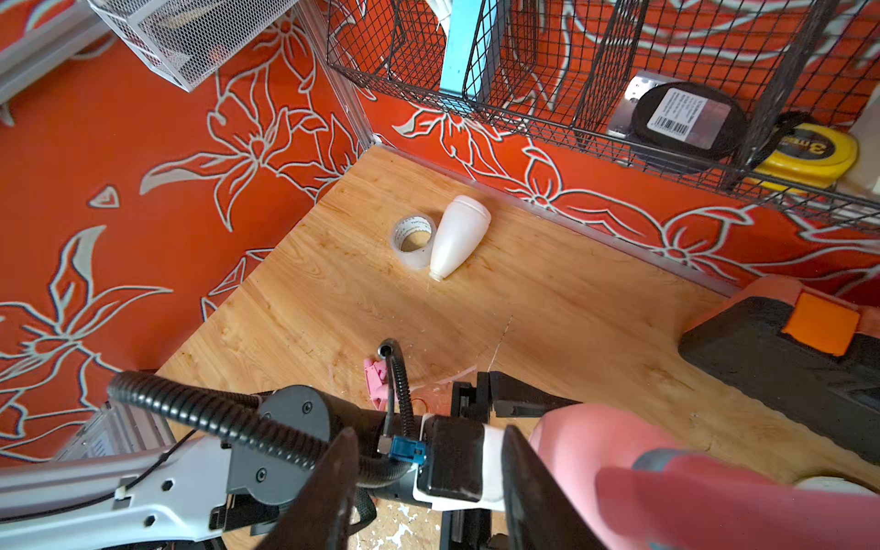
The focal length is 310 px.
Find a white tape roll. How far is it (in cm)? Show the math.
Position in the image: (417, 222)
Edges: (406, 266), (416, 213)
Size in pixels = √((416 - 406)² + (266 - 213)²) = 54 px
True size ≈ 10.2 cm
Depth = focal length × true size / size in pixels = 310 × 10.2 / 54 = 58.6 cm
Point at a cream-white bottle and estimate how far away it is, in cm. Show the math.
Position in the image: (465, 220)
Edges: (436, 279), (475, 200)
Size in pixels = √((475 - 436)² + (279 - 200)²) = 88 px
True size ≈ 14.6 cm
Depth = focal length × true size / size in pixels = 310 × 14.6 / 88 = 51.4 cm
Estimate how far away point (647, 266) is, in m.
0.491
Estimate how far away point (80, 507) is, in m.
0.191
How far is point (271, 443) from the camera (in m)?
0.104
